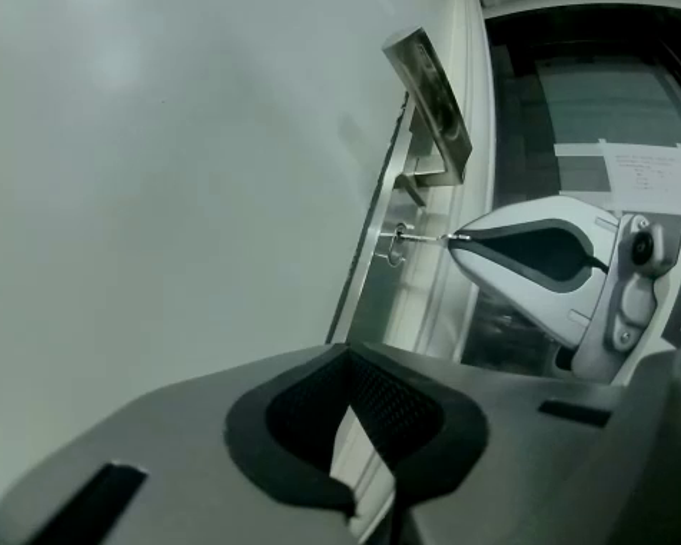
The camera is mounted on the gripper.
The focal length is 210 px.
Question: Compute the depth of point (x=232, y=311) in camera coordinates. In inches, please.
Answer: About 4.3 inches.

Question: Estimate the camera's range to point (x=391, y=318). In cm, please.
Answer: About 20.4 centimetres.

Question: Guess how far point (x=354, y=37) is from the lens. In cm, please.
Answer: About 11.6 centimetres.

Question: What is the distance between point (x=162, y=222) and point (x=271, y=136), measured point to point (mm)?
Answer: About 71 millimetres.

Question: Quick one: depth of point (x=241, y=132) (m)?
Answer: About 0.090 metres.

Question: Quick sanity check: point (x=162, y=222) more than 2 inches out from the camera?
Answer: Yes.

